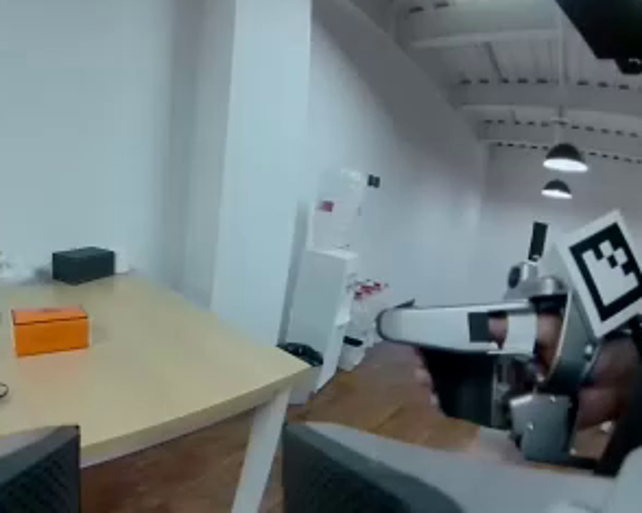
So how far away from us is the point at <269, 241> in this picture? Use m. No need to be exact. 1.6 m
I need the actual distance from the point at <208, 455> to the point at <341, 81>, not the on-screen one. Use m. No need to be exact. 2.5 m
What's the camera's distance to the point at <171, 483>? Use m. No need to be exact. 1.1 m
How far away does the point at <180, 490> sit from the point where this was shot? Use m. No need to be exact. 1.1 m
